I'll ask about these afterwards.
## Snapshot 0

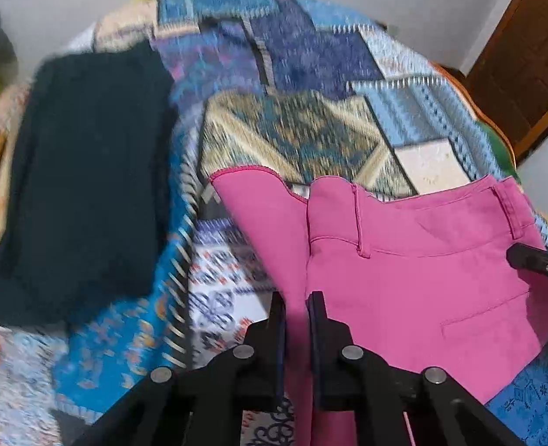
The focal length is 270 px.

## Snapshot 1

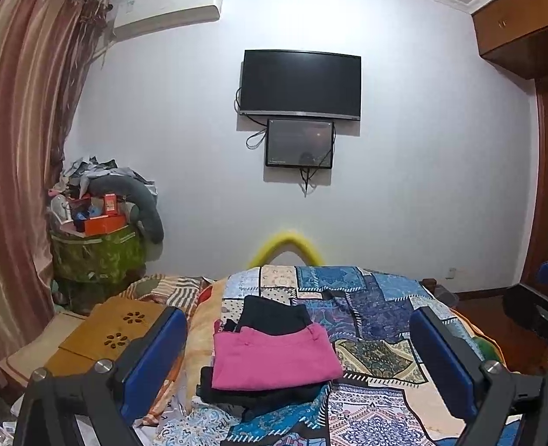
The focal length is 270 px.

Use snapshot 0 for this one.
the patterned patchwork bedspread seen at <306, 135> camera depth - 10.3 inches
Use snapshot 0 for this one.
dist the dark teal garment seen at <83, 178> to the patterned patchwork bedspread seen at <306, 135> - 8.4 inches
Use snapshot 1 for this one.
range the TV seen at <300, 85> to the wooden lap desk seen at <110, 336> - 60.4 inches
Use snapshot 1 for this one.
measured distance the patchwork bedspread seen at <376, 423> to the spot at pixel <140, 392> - 17.2 inches
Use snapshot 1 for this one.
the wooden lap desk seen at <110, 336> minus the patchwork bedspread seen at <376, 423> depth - 12.0 inches
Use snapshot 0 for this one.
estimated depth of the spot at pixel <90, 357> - 6.3 inches
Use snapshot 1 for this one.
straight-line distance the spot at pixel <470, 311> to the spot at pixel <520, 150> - 56.5 inches
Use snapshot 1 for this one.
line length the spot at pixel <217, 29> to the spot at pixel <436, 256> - 88.0 inches
